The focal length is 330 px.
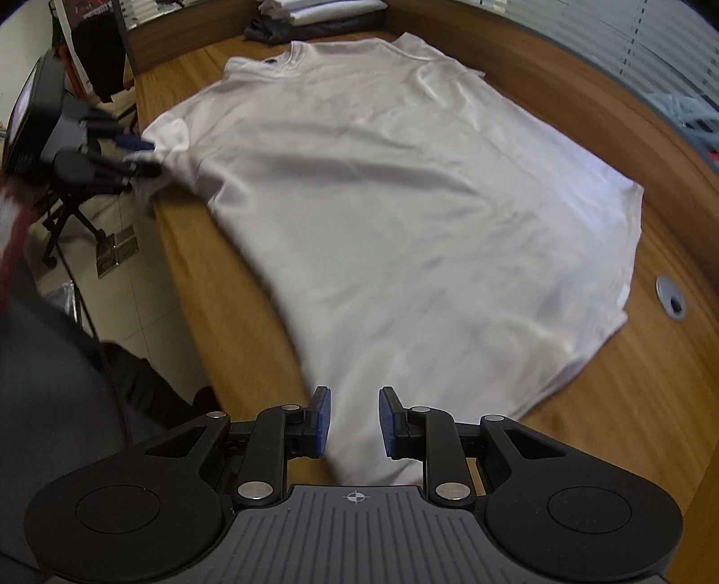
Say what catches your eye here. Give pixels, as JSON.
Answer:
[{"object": "grommet", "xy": [672, 298]}]

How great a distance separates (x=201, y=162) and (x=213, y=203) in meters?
0.068

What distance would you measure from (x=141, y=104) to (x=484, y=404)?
2.463 feet

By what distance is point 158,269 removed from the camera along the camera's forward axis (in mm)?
1191

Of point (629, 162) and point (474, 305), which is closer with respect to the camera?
point (474, 305)

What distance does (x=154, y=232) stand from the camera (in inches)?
50.44

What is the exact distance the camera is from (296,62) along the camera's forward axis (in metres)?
0.487

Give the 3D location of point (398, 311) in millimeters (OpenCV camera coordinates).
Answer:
(30, -2, 258)

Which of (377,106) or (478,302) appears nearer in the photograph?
(478,302)

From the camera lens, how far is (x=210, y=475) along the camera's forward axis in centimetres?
6.8

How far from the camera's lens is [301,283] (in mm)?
267

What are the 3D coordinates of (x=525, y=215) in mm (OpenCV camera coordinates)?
(173, -104, 311)

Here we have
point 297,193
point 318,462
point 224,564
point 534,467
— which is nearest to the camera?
point 224,564

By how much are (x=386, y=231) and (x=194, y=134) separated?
31.3 cm

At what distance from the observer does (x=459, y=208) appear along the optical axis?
0.310m

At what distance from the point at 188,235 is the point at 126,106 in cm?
284.1

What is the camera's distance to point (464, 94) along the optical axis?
1.406 ft

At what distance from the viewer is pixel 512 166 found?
34.9 cm
